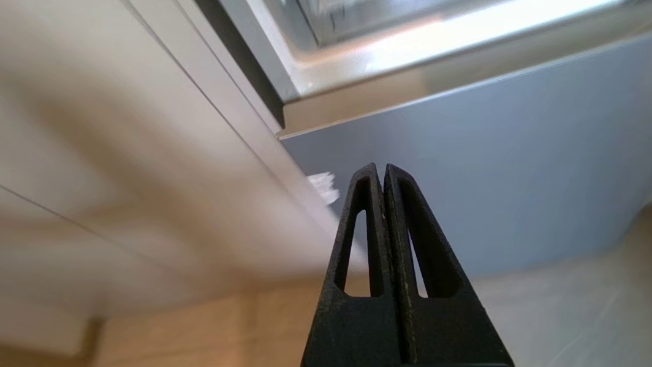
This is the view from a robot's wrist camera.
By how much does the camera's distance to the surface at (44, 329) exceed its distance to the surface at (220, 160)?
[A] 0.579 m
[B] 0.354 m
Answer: [A] 0.579 m
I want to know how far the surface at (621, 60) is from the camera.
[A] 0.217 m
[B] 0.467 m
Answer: [B] 0.467 m
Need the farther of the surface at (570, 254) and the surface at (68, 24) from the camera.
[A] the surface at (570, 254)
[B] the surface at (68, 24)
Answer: [A] the surface at (570, 254)
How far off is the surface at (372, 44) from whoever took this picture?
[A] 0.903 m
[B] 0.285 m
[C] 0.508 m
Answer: [C] 0.508 m
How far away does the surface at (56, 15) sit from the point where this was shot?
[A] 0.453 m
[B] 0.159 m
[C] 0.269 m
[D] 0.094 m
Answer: [A] 0.453 m
